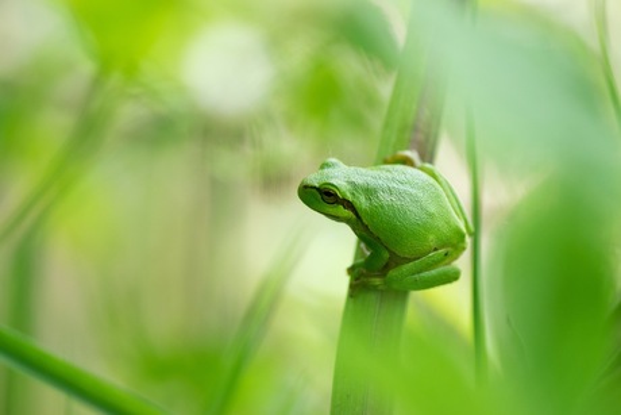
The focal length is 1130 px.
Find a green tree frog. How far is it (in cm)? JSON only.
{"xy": [393, 219], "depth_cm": 24.0}
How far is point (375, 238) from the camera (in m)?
0.239
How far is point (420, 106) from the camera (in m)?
0.188
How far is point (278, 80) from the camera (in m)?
0.288
